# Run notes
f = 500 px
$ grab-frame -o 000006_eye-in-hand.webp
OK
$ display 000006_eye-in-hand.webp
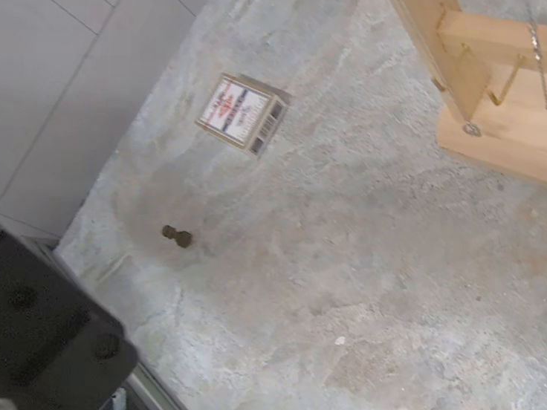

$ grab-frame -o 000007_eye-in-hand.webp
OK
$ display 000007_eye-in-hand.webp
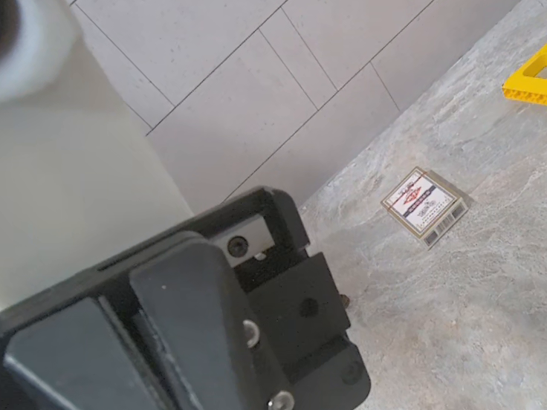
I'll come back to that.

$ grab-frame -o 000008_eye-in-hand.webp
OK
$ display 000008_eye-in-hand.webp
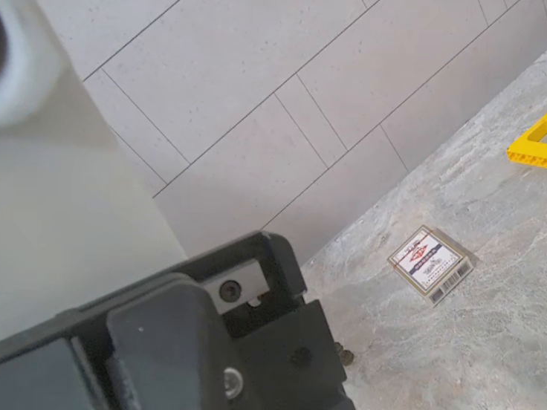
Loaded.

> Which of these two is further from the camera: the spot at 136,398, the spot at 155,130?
The spot at 155,130
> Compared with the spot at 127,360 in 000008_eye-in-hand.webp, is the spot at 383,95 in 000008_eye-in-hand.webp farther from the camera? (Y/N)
Y
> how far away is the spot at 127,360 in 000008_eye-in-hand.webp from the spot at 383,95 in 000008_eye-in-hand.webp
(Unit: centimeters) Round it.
68 centimeters
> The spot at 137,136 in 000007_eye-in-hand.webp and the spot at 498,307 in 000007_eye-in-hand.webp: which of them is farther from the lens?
The spot at 498,307 in 000007_eye-in-hand.webp
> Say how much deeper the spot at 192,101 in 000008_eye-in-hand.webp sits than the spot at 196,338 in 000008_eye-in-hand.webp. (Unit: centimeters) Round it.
59 centimeters
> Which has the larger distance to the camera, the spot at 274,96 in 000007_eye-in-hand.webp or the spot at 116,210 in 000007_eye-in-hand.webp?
The spot at 274,96 in 000007_eye-in-hand.webp
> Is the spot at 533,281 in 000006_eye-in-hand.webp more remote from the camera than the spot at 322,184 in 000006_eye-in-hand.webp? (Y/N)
N
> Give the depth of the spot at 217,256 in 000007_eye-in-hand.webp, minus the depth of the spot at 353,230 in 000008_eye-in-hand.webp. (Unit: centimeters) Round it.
-56 centimeters
